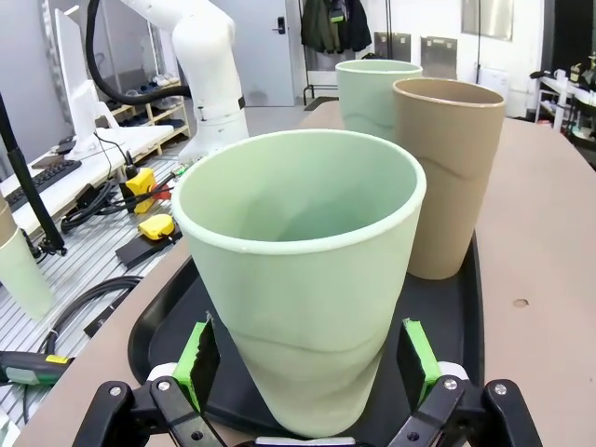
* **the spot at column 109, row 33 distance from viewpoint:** 247.2cm
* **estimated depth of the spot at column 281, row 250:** 8.0cm
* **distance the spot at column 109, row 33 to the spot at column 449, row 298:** 356.8cm
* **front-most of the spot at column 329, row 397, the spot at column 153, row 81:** the spot at column 329, row 397
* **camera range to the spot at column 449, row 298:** 26.0cm
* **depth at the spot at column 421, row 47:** 320.1cm
